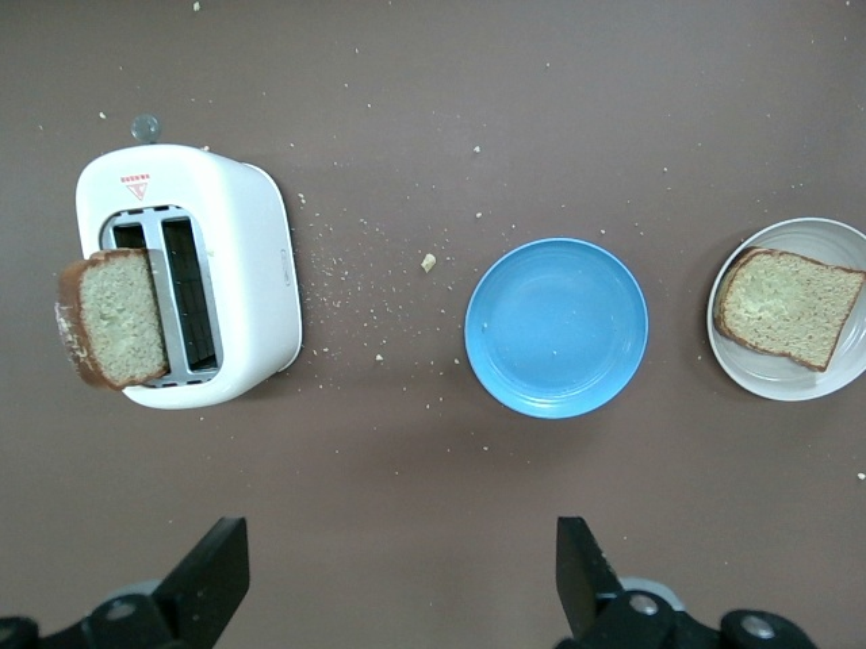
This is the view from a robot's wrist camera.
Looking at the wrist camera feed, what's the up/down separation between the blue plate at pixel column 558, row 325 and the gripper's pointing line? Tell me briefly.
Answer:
3.1 centimeters up in the wrist view.
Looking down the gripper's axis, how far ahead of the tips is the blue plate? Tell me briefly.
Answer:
About 42.0 centimeters.
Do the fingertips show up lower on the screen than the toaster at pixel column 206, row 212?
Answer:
Yes.
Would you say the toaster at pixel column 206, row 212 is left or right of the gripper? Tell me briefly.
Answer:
I'm going with left.
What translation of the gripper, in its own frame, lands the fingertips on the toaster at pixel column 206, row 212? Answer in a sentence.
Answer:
Move the gripper 17.6 centimeters left, 13.4 centimeters up and 26.8 centimeters forward.
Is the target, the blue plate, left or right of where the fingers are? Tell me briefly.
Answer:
Should be right.
